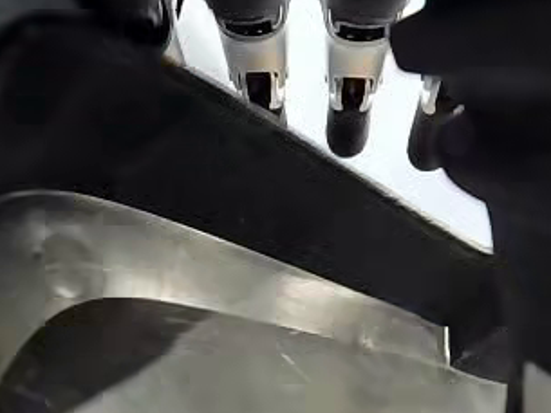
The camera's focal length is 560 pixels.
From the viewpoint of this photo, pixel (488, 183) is 0.066m away.
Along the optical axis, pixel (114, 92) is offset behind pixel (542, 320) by 0.054m.
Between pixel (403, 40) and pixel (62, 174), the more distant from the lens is pixel (62, 174).
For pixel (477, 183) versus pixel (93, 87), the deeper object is pixel (93, 87).
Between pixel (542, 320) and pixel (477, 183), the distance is 0.022m.
